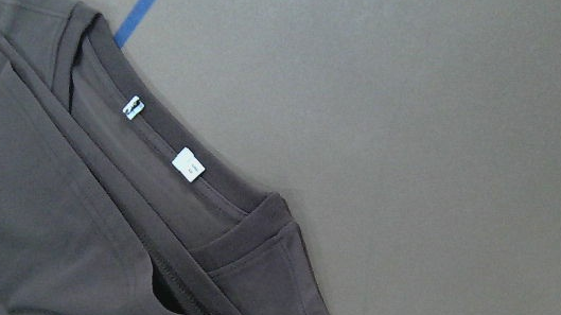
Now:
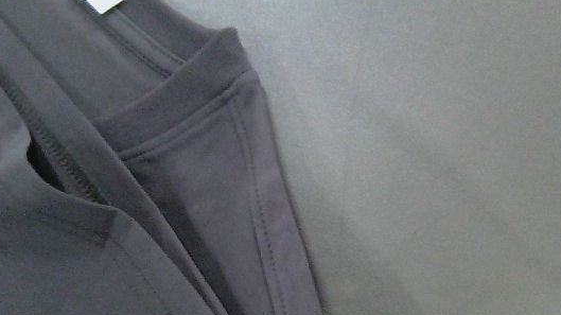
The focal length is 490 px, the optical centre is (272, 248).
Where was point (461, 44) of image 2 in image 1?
[446, 205]
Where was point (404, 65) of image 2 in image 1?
[405, 220]
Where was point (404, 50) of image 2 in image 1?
[405, 209]
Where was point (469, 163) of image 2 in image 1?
[452, 291]
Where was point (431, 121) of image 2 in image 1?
[425, 260]
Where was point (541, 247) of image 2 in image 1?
out of view
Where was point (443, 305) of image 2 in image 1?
out of view
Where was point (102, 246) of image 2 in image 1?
out of view
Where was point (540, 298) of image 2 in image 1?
out of view
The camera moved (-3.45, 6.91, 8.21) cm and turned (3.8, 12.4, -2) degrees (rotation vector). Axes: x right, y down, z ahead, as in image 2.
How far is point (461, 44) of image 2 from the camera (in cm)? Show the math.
Match in image 1: (446, 205)
Lens distortion: small
Without the rotation = (446, 205) rotated by (-3.8, -12.4, 2) degrees = (334, 243)
Disparity in y = 243 - 44 = 199 px
Pixels from centre = 243 - 248 = -5 px
Depth = (focal length * move down - pixels from centre * move ahead) / disparity = (490 * 6.91 - (-5) * 8.21) / 199 = (3385.9 - (-41.05)) / 199 = 3426.95 / 199 = 17.2 cm
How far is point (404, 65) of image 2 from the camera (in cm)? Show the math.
Match in image 1: (405, 220)
Lens distortion: small
Without the rotation = (405, 220) rotated by (-3.8, -12.4, 2) degrees = (296, 256)
Disparity in y = 256 - 65 = 191 px
Pixels from centre = 256 - 248 = 8 px
Depth = (focal length * move down - pixels from centre * move ahead) / disparity = (490 * 6.91 - 8 * 8.21) / 191 = (3385.9 - 65.68) / 191 = 3320.22 / 191 = 17.4 cm
